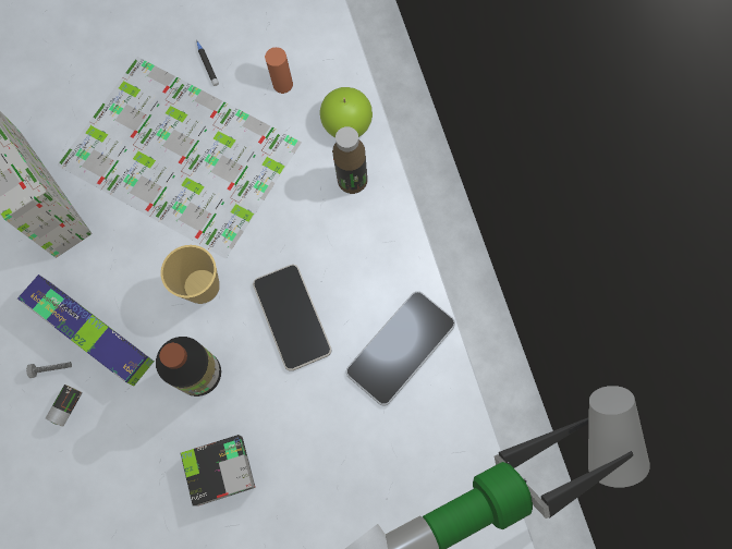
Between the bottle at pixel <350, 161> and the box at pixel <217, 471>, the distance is 44.2 centimetres.
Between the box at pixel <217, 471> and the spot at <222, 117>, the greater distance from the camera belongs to the spot at <222, 117>.
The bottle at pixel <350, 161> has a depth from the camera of 108.3 centimetres.
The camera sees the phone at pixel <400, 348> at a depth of 110.8 centimetres.
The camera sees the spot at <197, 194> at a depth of 119.2 centimetres.
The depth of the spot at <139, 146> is 121.7 centimetres.
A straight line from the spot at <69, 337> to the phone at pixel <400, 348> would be 44.6 centimetres long.
